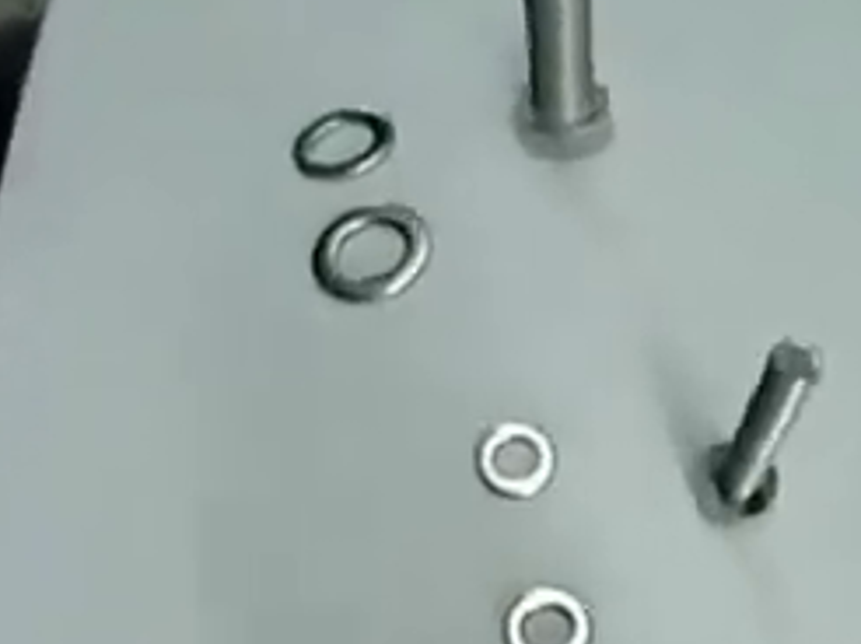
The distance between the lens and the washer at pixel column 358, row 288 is 20.9 centimeters.
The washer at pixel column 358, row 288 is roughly 3.5 centimeters across.
